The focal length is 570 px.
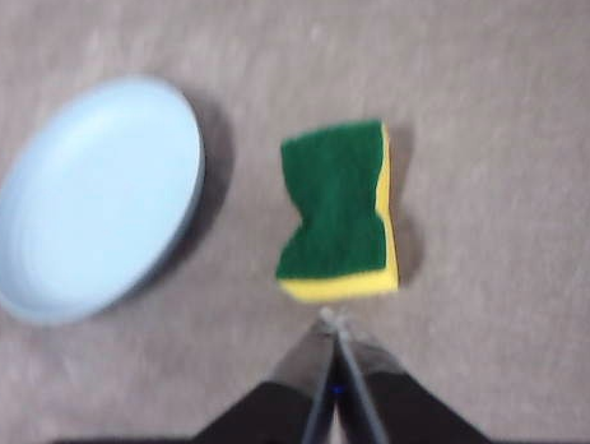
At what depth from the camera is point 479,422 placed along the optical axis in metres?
0.277

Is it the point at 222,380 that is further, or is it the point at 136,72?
the point at 136,72

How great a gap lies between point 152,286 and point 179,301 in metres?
0.028

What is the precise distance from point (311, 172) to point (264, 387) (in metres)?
0.251

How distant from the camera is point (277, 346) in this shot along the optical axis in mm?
345

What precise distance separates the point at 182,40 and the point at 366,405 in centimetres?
46.5

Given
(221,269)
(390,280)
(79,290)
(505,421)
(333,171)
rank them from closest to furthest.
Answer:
(505,421), (390,280), (333,171), (221,269), (79,290)

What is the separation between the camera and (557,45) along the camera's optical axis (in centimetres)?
33.3

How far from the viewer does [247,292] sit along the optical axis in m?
0.370

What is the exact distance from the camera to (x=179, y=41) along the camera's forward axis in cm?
50.5

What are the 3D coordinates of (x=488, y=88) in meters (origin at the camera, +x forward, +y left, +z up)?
(0.344, -0.118, 0.082)

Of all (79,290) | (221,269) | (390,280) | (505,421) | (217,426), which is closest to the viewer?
(217,426)

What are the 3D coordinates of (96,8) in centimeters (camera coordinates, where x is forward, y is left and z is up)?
(58.7, 19.6, 21.2)

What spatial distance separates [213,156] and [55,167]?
0.485 feet

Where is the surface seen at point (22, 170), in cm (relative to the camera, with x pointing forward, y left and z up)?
(48.4, 21.9, 4.2)

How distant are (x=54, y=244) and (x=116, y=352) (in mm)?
113

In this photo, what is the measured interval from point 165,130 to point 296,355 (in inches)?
14.63

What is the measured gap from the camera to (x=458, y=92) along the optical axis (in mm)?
354

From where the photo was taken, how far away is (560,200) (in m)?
0.298

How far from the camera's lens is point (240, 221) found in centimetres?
39.5

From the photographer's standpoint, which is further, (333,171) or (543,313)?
(333,171)

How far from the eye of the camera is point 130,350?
396 millimetres

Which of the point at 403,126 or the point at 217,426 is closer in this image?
the point at 217,426
